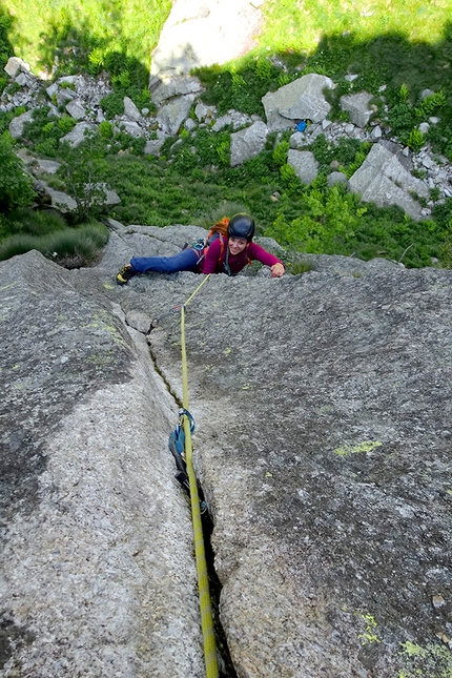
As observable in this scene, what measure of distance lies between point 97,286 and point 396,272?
16.0 ft

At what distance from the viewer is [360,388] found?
363cm

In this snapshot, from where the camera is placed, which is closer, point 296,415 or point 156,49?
point 296,415

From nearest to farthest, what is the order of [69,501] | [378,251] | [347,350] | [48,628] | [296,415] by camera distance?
[48,628] → [69,501] → [296,415] → [347,350] → [378,251]

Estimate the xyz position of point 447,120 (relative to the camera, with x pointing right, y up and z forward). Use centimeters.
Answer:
(1218, 1203, 2352)

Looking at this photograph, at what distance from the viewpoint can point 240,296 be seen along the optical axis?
624 cm

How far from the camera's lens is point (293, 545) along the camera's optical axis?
2.22m

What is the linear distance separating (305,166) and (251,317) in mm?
21421

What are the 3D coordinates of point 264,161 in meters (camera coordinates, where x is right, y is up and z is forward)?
(2.29, 10.58, 25.45)

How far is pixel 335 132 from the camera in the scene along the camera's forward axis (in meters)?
24.7

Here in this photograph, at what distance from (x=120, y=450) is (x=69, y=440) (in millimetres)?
315

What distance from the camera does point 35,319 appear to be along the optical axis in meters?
4.27

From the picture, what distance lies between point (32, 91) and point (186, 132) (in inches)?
520

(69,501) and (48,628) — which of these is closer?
(48,628)

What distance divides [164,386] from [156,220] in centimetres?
1566

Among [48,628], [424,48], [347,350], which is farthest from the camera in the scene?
[424,48]

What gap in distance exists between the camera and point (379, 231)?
2028 centimetres

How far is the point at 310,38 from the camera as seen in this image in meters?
27.3

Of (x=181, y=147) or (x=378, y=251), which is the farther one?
(x=181, y=147)

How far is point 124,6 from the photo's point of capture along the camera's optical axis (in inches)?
1254

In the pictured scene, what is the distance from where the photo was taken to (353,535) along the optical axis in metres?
2.27

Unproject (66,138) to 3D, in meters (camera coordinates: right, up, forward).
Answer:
(-10.41, 13.13, 27.94)

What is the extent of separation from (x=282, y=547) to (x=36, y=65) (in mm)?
40070
